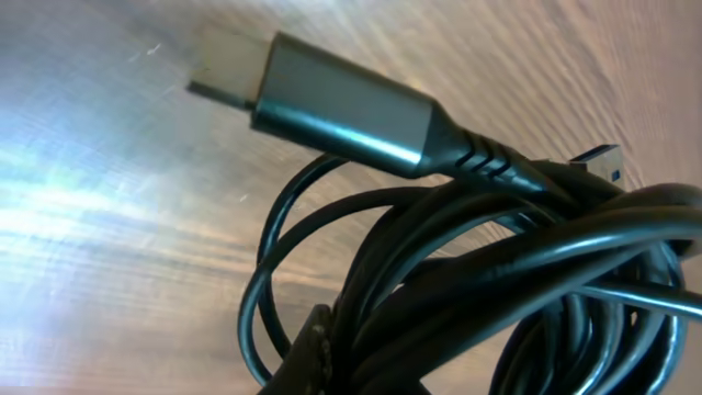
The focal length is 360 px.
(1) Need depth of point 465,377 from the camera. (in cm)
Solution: ~57.2 centimeters
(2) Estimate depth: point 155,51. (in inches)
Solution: ~6.7 inches
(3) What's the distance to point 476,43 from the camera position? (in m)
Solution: ~0.234 meters
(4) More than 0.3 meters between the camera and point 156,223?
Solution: Nope
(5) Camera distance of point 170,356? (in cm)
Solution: ~29.0 centimeters
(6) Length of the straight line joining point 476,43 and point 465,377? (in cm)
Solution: ~52.9 centimeters
